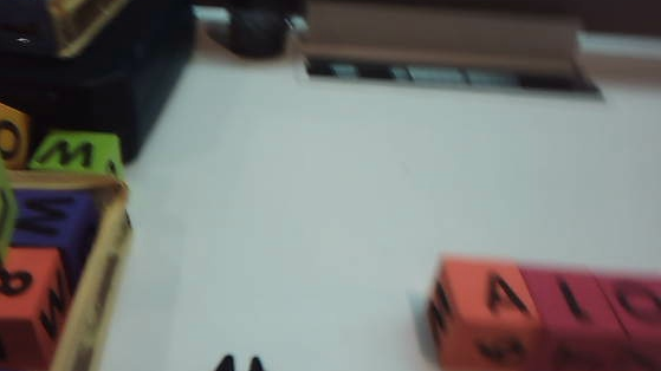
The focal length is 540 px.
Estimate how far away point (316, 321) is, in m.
0.37
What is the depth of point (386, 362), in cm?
35.1
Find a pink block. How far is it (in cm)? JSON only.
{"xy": [583, 333], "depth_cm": 32.1}
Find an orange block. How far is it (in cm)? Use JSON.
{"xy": [484, 318], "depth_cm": 32.5}
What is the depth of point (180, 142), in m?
0.53
